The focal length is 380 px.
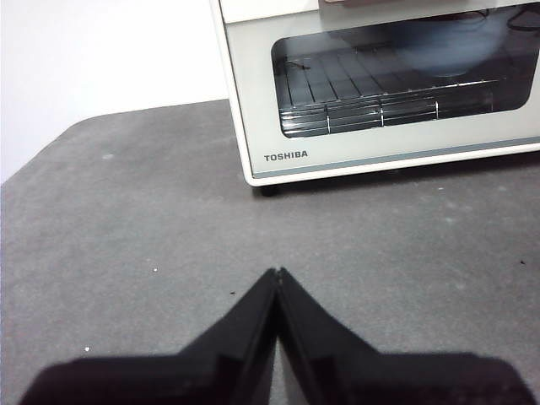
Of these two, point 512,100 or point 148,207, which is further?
point 148,207

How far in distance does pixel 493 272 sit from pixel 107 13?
0.674 m

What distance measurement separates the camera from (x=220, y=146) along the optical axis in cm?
52.7

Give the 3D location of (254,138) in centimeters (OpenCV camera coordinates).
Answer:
(-2.0, -5.9, 35.1)

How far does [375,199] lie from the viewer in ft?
1.220

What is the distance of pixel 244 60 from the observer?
1.028 ft

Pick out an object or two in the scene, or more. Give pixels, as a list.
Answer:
- oven glass [442,44]

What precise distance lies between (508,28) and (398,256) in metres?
0.204

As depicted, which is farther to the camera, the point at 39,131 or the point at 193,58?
the point at 39,131

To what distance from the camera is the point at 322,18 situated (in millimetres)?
298

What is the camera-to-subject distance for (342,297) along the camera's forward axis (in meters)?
0.275

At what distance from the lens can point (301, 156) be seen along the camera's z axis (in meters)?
0.362

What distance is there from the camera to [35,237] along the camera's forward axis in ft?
1.290

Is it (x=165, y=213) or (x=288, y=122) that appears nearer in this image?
(x=288, y=122)

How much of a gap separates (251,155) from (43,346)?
22.2 cm

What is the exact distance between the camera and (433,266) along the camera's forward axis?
0.950 ft

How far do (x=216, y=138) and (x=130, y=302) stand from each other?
1.008ft

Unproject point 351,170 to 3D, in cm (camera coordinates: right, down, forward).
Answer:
(7.2, -3.1, 36.8)
